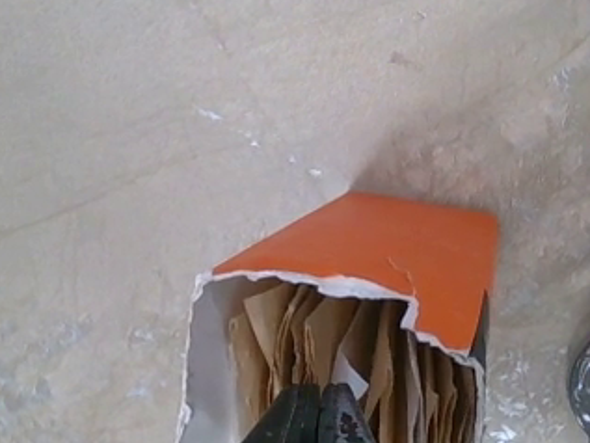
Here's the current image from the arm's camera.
Operator: Find the distance between pixel (15, 295) and the camera. [inches]
Robot: It's about 12.0 inches away.
Operator: Along the viewing direction, how far away is pixel (252, 53)? [inches]
Robot: The depth is 10.3 inches.
Operator: depth of pixel (188, 298)
[inches]
Robot: Close to 11.2 inches.
Operator: Need depth of pixel (82, 360) from the camera. [inches]
Robot: I'd estimate 11.9 inches.
Operator: Need depth of pixel (326, 224) from the camera. [inches]
Robot: 7.7 inches, roughly.
